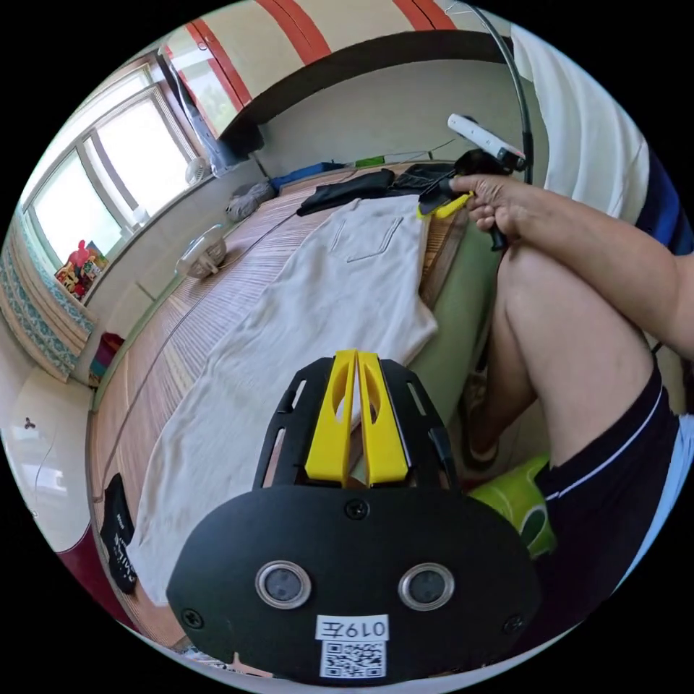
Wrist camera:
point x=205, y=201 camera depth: 1.458 metres.
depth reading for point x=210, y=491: 0.237 metres.
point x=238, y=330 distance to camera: 0.436 metres.
